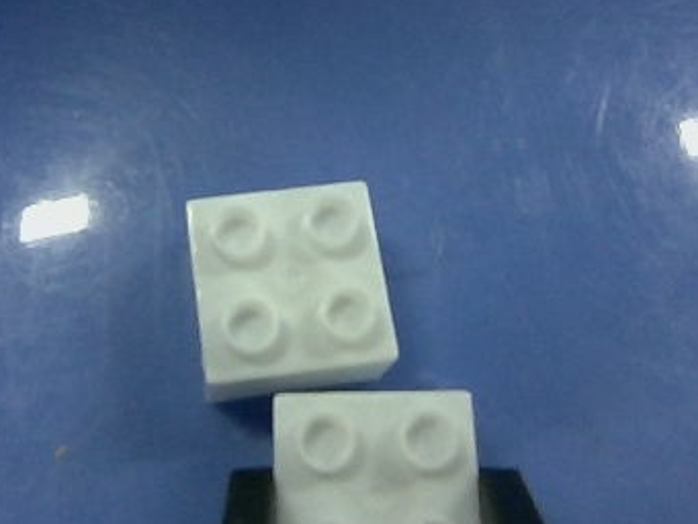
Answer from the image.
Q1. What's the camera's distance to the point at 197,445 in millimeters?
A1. 169 millimetres.

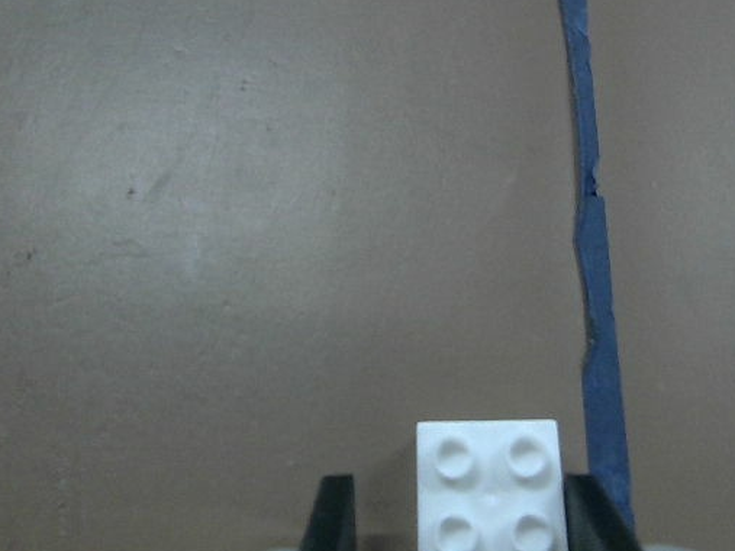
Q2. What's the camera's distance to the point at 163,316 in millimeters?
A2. 189 millimetres.

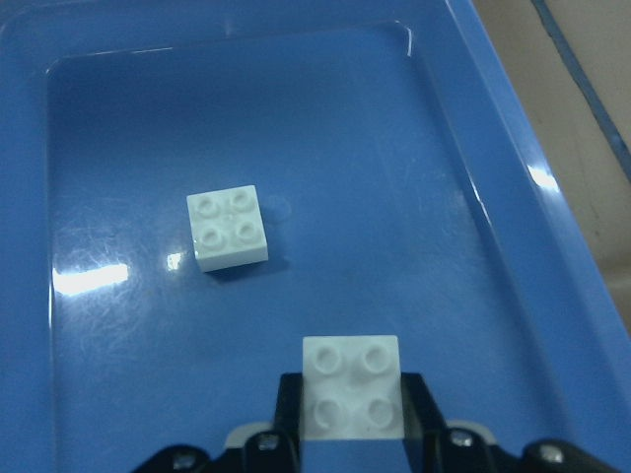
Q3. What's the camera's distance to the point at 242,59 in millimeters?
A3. 269 millimetres.

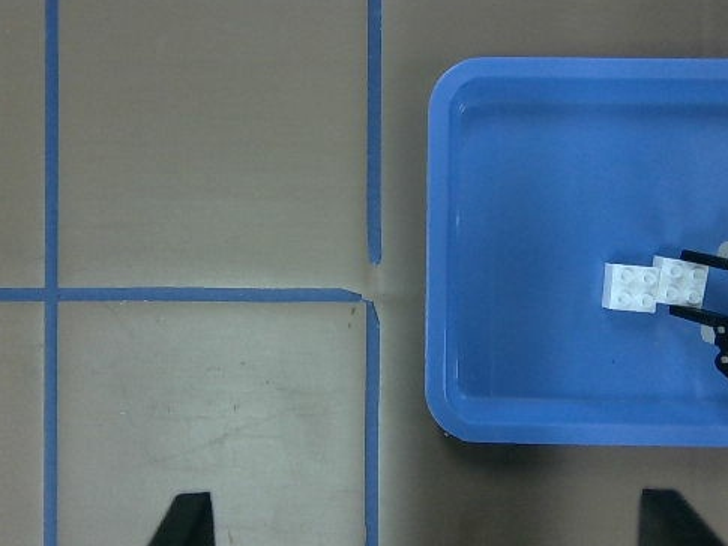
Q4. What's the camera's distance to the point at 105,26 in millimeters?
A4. 513 millimetres.

